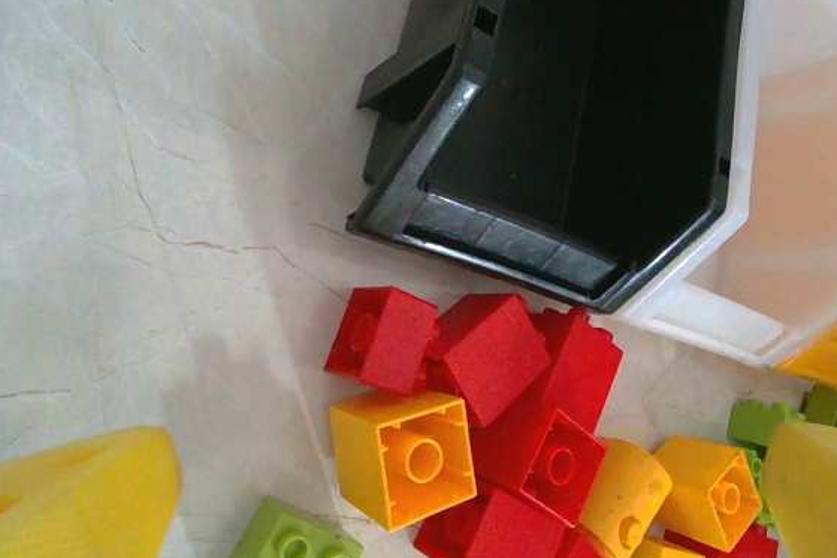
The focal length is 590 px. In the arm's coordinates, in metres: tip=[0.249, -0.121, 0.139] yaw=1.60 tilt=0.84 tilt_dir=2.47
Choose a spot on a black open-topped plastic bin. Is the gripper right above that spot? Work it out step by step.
Black open-topped plastic bin: pixel (555, 93)
Where the gripper would land: (248, 389)
Gap right in the image ≈ 0.132 m
Gap up in the image ≈ 0.128 m
Image right, in the arm's axes = (cos(yaw), sin(yaw)) = (cos(1.60), sin(1.60)) = (-0.029, 1.000)
Image up, in the arm's axes = (-sin(yaw), cos(yaw)) = (-1.000, -0.029)
Move = gap right * image right + gap up * image up = 0.132 * (-0.029, 1.000) + 0.128 * (-1.000, -0.029) = (-0.132, 0.128) m
Target = tip + move = (0.249, -0.121) + (-0.132, 0.128) = (0.117, 0.007) m
Distance to move = sqrt((-0.132)^2 + 0.128^2) = 0.184 m
Lined up (within 0.02 m)? 0.184 >= 0.02, so no
